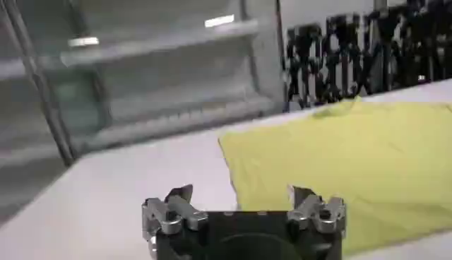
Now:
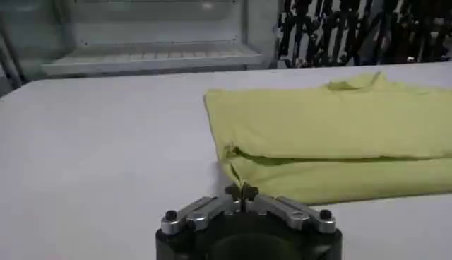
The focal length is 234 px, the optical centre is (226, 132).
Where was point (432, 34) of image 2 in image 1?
[438, 51]
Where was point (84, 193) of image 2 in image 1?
[134, 241]
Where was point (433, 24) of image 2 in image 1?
[437, 42]
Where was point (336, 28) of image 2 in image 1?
[340, 63]
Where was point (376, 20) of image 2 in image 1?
[378, 49]
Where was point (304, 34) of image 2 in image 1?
[310, 74]
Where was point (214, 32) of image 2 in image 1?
[228, 86]
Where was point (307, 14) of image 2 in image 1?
[309, 56]
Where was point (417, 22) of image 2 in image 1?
[419, 43]
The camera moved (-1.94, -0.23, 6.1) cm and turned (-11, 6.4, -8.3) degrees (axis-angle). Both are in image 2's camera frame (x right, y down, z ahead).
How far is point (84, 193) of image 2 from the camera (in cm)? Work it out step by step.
In image 1: (134, 241)
Lens distortion: small
With the camera's turn undone = (134, 241) rotated by (11, -6.4, 8.3) degrees = (98, 179)
Shift in x = 98 - 84 = 14 px
Pixels from centre = 98 - 226 = -128 px
Depth = (focal length · move right - pixels from centre · move ahead) / shift = (234 · (-1.94) - (-128) · 6.1) / 14 = (-453.96 - (-780.8)) / 14 = 326.84 / 14 = 23.3 cm
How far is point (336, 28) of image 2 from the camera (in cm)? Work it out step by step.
In image 1: (340, 63)
Lens distortion: small
With the camera's turn undone = (340, 63) rotated by (11, -6.4, 8.3) degrees = (328, 32)
Shift in x = 328 - 336 = -8 px, too small to triangulate
Depth by eye ≈ 122.9 cm
